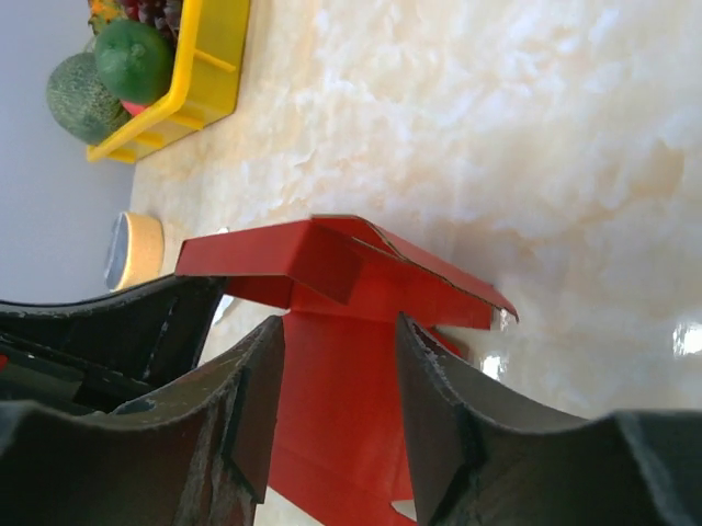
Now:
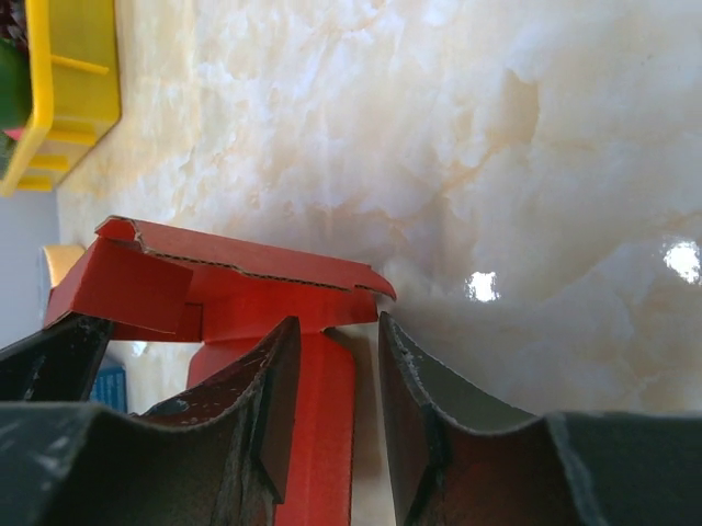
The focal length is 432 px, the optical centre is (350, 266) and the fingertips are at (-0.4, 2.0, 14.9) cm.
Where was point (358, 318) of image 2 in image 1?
[473, 324]
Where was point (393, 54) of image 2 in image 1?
[549, 108]
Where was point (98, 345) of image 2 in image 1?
[216, 295]
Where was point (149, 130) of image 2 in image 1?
[266, 128]
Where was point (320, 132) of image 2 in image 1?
[463, 158]
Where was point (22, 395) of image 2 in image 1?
[160, 326]
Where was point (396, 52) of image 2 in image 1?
[552, 107]
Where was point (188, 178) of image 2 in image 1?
[304, 175]
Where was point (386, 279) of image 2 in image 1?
[507, 298]
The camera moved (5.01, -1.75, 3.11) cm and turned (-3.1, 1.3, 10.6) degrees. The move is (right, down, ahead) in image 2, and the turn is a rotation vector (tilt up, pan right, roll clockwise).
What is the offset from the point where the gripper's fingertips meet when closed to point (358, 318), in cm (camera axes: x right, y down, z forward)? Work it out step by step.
Same point in image 1: (473, 324)
Lens distortion: small
Without the rotation = (473, 324) rotated by (3.1, -1.3, -10.6) degrees = (468, 278)
Shift in x = 468 - 358 = 110 px
Pixels from centre = 468 - 350 = 118 px
Depth = (focal length * move right - pixels from centre * move ahead) / shift = (432 * 5.01 - 118 * 3.11) / 110 = (2164.32 - 366.98) / 110 = 1797.34 / 110 = 16.3 cm
Right of the camera = (x - centre x) * depth / focal length = (358 - 350) * 16.3 / 432 = 0.3 cm
Down from the camera = (y - centre y) * depth / focal length = (318 - 266) * 16.3 / 432 = 2.0 cm
From the fingertips = (right, down, depth) - fingertips = (0.3, 2.0, 16.3) - (-0.4, 2.0, 14.9) = (0.7, 0.0, 1.4) cm
Between the fingers? maybe
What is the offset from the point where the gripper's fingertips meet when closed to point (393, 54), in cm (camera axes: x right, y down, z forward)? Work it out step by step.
Same point in image 1: (549, 108)
Lens distortion: small
Without the rotation = (549, 108) rotated by (3.1, -1.3, -10.6) degrees = (507, 49)
Shift in x = 507 - 393 = 114 px
Pixels from centre = 507 - 350 = 157 px
Depth = (focal length * move right - pixels from centre * move ahead) / shift = (432 * 5.01 - 157 * 3.11) / 114 = (2164.32 - 488.27) / 114 = 1676.05 / 114 = 14.7 cm
Right of the camera = (x - centre x) * depth / focal length = (393 - 350) * 14.7 / 432 = 1.5 cm
Down from the camera = (y - centre y) * depth / focal length = (54 - 266) * 14.7 / 432 = -7.2 cm
From the fingertips = (right, down, depth) - fingertips = (1.5, -7.2, 14.7) - (-0.4, 2.0, 14.9) = (1.9, -9.2, -0.2) cm
Between the fingers? no
